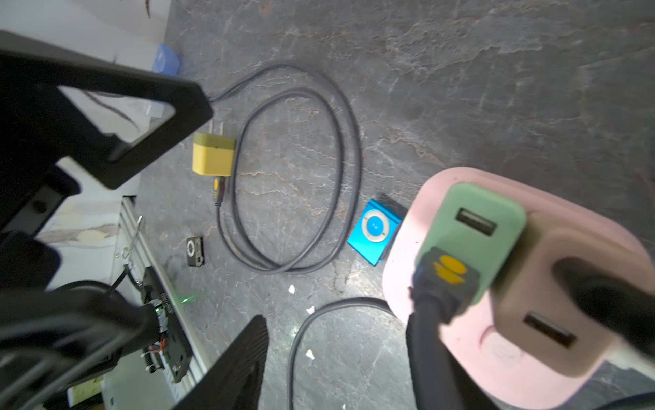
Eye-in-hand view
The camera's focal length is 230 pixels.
1. Compared with the left side of the image, does the right side show less or more of the green adapter at (478, 224)?
a: more b: less
a
2. If the image is read out row by row starting from the top, is the beige adapter at (540, 320) reached after the green adapter at (478, 224)?
a: yes b: no
a
3. If this photo were printed as a transparency, would the green adapter at (478, 224) appear on the right or left when viewed face-up?
a: right b: left
a
